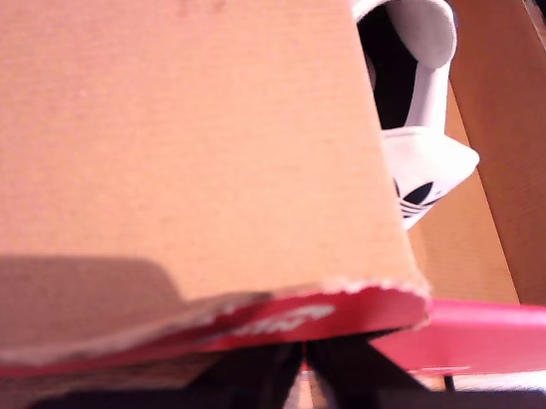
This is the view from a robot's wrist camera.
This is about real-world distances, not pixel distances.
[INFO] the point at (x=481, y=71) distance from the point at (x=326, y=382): 13 in.
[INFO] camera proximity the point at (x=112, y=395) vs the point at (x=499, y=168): The point at (x=112, y=395).
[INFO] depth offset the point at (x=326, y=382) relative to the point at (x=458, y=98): -11 in.
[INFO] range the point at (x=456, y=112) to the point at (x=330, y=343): 12 in.
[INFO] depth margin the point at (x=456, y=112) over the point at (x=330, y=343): 10 in.
